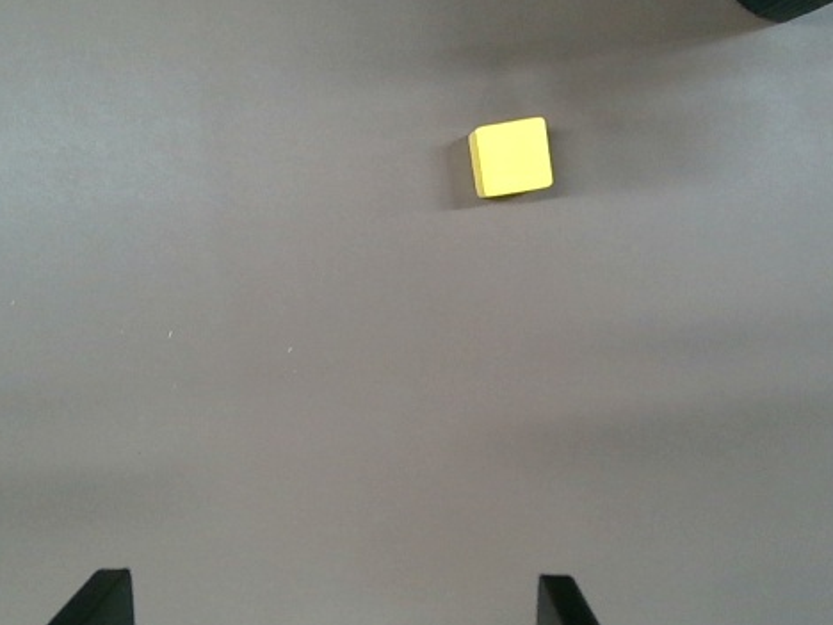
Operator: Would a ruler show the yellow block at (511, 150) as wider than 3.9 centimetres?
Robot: Yes
